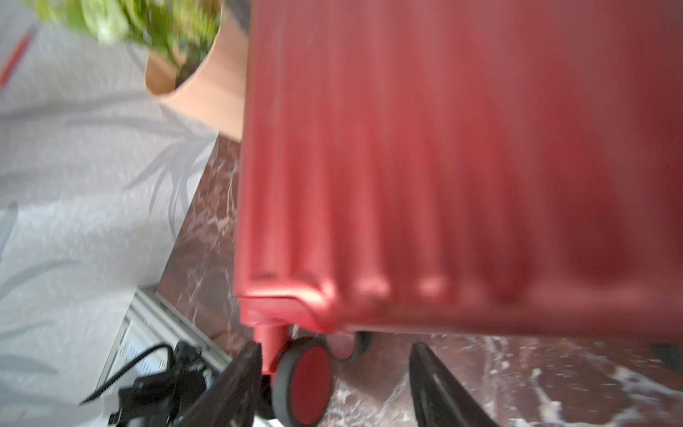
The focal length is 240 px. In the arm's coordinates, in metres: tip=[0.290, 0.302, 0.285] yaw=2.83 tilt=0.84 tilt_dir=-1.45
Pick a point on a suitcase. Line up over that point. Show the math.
Suitcase: at (461, 183)
Going straight down, the gripper lands at: (372, 332)
Error right in the image ≈ 0.054 m
Error up in the image ≈ 0.072 m
Image right, in the arm's axes = (cos(yaw), sin(yaw)) = (cos(2.83), sin(2.83)) = (-0.952, 0.307)
Image up, in the arm's axes = (-sin(yaw), cos(yaw)) = (-0.307, -0.952)
Move = error right × image right + error up × image up = 0.054 × (-0.952, 0.307) + 0.072 × (-0.307, -0.952) = (-0.074, -0.052) m
New position = tip + move = (0.290, 0.302) + (-0.074, -0.052) = (0.216, 0.250) m
Distance to move = √((-0.074)² + (-0.052)²) = 0.090 m
Already lined up (within 0.02 m)? 0.090 ≥ 0.02, so no
